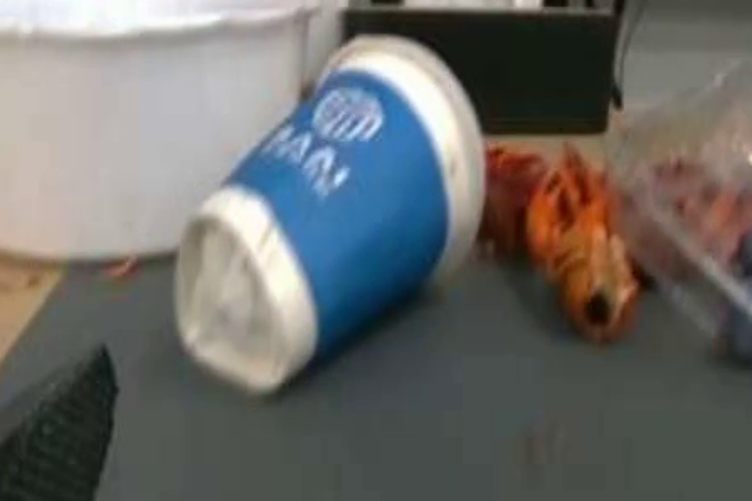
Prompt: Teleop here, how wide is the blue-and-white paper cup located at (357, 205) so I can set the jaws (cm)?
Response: approximately 8.0 cm

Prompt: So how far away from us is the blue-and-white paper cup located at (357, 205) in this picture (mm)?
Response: approximately 314 mm

